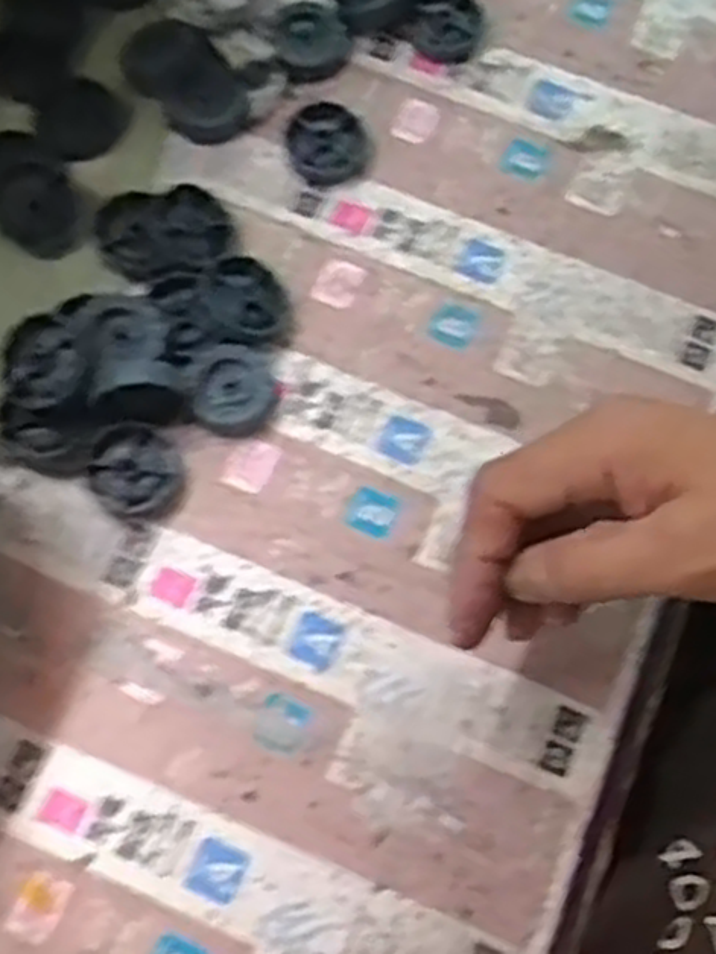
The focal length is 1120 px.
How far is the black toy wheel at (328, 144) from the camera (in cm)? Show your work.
Edges: (284, 144), (372, 144)
True size: about 4.1 cm
Size in the image = 372 - 284 = 88 px
Depth = focal length * true size / size in the image = 1120 * 4.1 / 88 = 52.2 cm
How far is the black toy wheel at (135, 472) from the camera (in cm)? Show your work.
Edges: (85, 474), (186, 474)
True size: about 4.2 cm
Size in the image = 186 - 85 = 101 px
Depth = focal length * true size / size in the image = 1120 * 4.2 / 101 = 46.6 cm
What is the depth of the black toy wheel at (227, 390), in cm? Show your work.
Edges: (233, 344), (233, 438)
True size: about 4.0 cm
Size in the image = 438 - 344 = 94 px
Depth = focal length * true size / size in the image = 1120 * 4.0 / 94 = 47.7 cm
